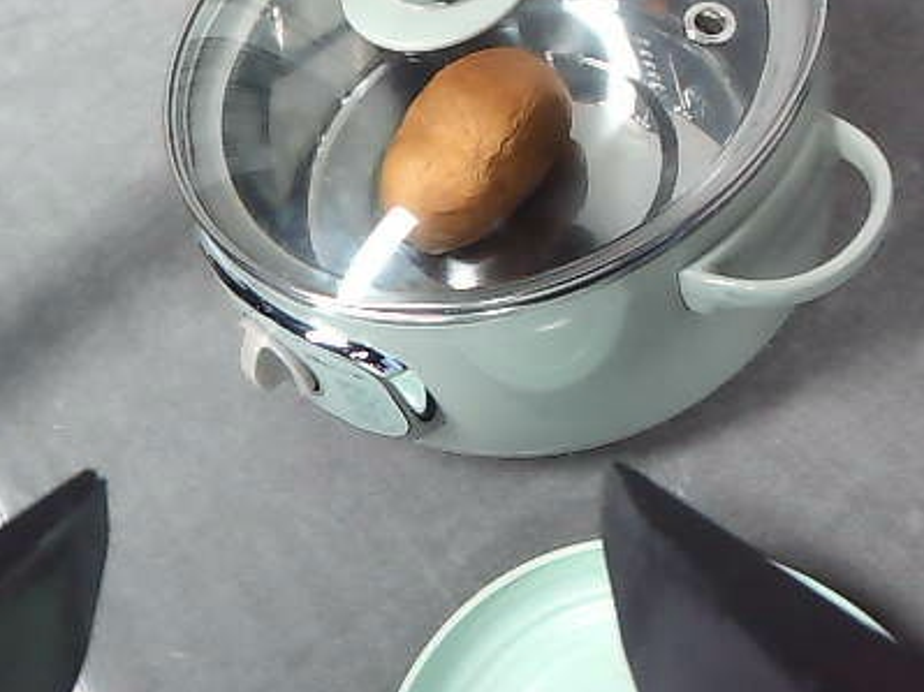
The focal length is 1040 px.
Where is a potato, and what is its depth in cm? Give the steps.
Position in the image: (478, 140)
Endpoints: (408, 209), (550, 67)
Span in pixels = sqrt((550 - 408)^2 + (209 - 67)^2) = 201 px
Real span ≈ 8.1 cm
Depth = focal length * real span / span in pixels = 1040 * 8.1 / 201 = 41.9 cm
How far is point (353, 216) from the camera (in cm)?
47.9
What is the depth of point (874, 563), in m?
0.373
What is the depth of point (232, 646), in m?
0.436
